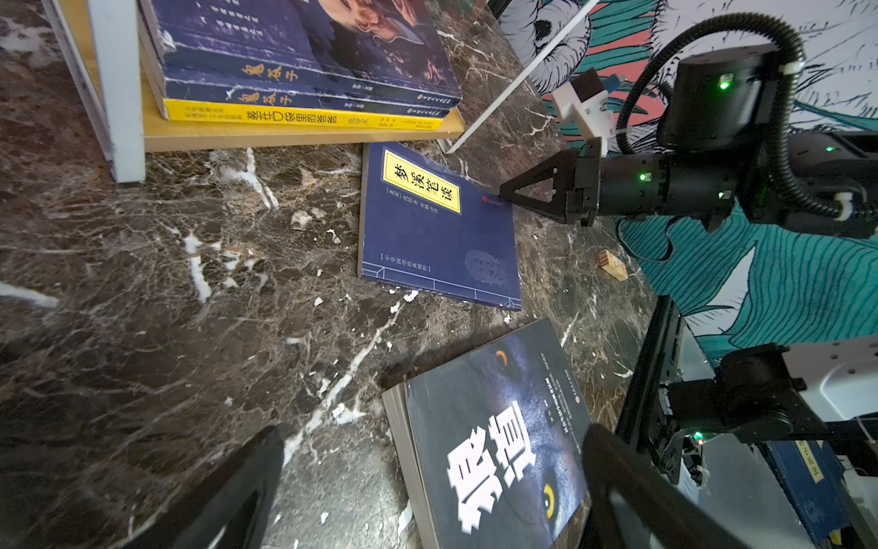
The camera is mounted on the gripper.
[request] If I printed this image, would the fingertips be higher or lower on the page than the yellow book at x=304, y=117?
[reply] lower
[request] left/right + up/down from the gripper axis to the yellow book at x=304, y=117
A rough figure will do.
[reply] 8 centimetres left, 8 centimetres up
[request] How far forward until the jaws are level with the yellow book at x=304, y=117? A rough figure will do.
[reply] around 16 centimetres
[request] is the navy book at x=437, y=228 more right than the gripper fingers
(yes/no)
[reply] yes
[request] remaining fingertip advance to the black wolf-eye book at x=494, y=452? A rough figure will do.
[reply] around 9 centimetres
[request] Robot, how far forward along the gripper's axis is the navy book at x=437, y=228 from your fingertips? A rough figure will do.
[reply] around 22 centimetres
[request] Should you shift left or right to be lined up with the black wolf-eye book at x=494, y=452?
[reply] right
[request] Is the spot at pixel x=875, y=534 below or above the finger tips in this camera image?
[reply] below
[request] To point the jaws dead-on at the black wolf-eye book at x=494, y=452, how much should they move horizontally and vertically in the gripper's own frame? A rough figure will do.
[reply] 5 centimetres right, 13 centimetres down
